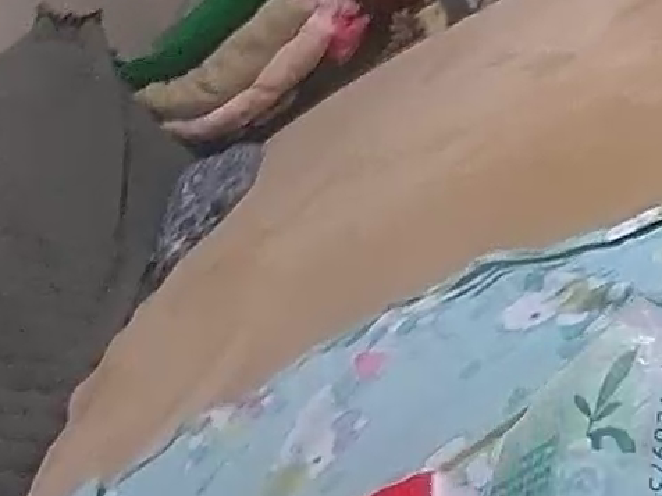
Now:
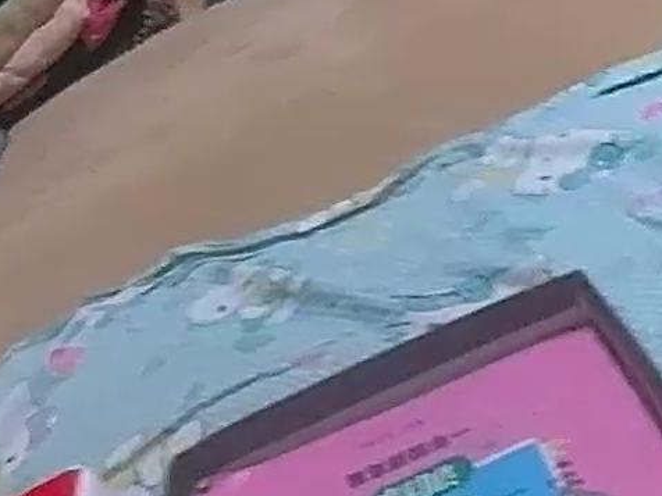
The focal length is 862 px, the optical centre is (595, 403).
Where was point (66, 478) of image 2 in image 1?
[417, 481]
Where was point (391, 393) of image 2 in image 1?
out of view
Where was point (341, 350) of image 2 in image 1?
out of view
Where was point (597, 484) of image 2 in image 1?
out of view
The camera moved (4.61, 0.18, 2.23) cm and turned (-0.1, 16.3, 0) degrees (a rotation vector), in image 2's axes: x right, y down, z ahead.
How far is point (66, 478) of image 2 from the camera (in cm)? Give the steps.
In image 1: (417, 481)
Lens distortion: too large to triangulate
Estimated depth ≈ 32.3 cm
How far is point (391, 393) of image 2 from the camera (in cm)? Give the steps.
In image 1: out of view, so can't triangulate
Estimated depth ≈ 40.8 cm
